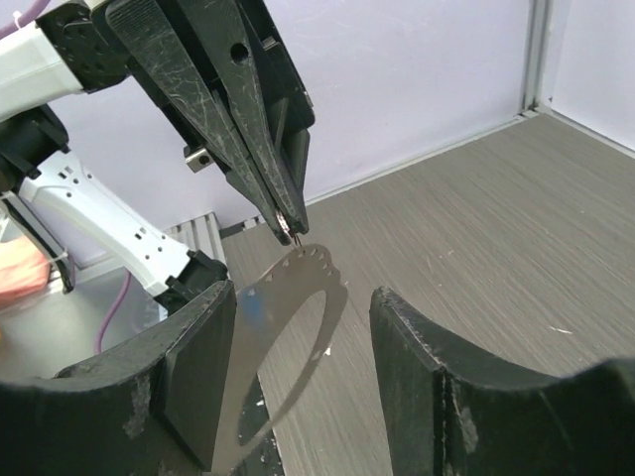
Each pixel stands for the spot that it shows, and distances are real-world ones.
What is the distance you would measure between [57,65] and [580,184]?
74.1 centimetres

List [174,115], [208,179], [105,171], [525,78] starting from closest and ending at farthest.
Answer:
[174,115] → [105,171] → [208,179] → [525,78]

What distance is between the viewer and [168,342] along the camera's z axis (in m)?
0.09

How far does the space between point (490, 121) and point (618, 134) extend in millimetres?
256

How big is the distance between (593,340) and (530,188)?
29.9 centimetres

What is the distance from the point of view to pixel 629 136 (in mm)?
761

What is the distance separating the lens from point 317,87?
0.79m

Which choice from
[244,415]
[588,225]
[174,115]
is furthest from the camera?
[588,225]

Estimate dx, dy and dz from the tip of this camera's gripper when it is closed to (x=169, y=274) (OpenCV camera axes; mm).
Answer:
(-175, 24, 368)

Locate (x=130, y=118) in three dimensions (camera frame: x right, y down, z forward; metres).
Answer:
(-0.313, -0.200, 0.712)

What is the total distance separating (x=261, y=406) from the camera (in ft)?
1.77

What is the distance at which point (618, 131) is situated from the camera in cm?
78.1

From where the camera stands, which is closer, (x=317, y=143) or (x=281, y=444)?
(x=281, y=444)

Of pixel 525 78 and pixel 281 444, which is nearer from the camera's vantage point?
pixel 281 444

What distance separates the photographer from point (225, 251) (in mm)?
781

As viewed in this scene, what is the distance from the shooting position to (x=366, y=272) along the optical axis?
670 mm

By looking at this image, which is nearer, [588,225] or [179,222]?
[588,225]

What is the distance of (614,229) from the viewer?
0.63 metres

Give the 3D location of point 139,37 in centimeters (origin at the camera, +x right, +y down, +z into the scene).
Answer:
(-7.5, -8.4, 17.8)

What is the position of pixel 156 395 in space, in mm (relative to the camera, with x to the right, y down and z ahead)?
(-28, 27, 73)

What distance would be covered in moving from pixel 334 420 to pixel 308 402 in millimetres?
43

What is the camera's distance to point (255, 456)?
1.628 ft

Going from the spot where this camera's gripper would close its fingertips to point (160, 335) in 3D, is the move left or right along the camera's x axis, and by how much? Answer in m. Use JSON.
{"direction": "left", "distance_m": 0.030}

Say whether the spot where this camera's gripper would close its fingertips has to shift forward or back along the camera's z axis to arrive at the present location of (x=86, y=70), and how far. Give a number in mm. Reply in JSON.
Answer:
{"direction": "forward", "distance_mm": 161}

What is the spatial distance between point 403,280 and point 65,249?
62.3 centimetres

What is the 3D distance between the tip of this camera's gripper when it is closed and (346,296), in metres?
0.50

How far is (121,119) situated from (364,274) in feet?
1.56
